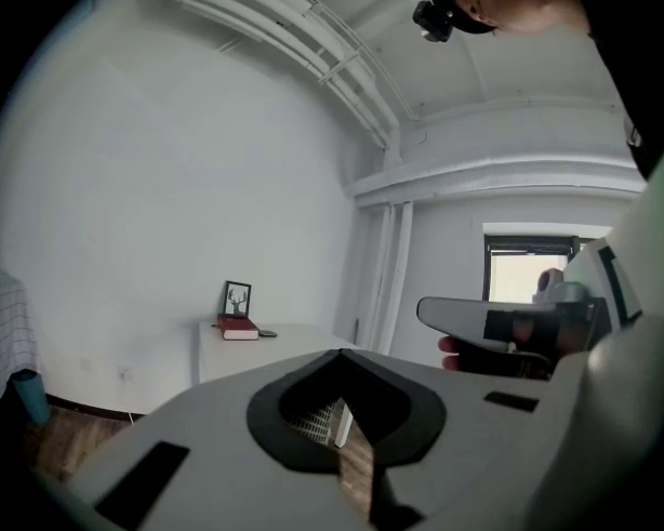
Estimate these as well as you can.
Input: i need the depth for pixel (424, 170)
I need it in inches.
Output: 37.2
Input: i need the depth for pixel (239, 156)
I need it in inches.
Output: 32.6
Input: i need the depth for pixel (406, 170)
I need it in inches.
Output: 40.3
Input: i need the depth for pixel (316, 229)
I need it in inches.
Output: 50.2
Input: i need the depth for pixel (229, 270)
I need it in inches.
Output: 33.5
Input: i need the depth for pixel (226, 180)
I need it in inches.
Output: 31.4
